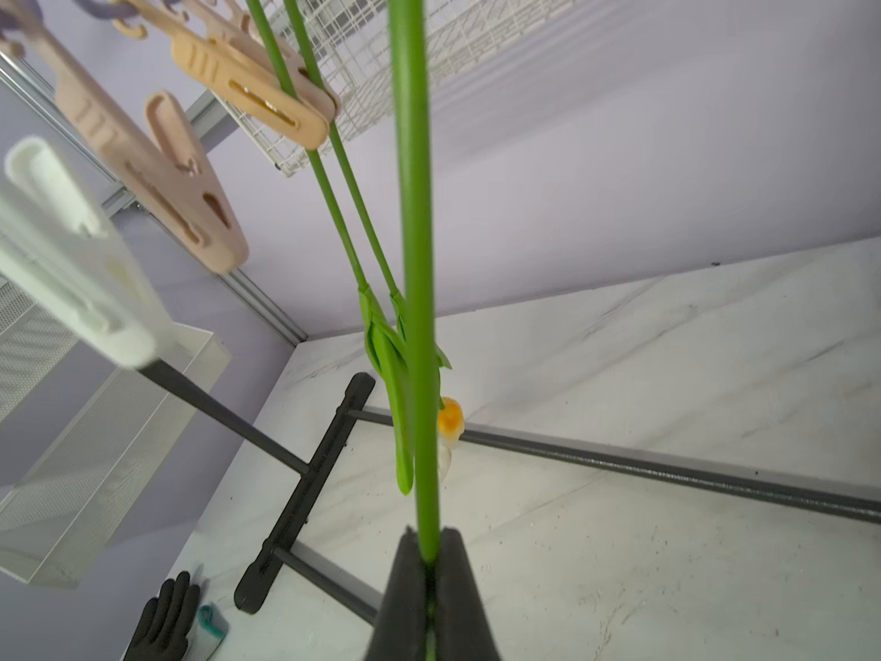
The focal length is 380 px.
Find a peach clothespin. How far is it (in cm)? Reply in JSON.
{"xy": [211, 60], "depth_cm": 14.9}
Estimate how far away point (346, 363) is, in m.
0.69
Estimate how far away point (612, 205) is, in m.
0.43
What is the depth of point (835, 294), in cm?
33.6
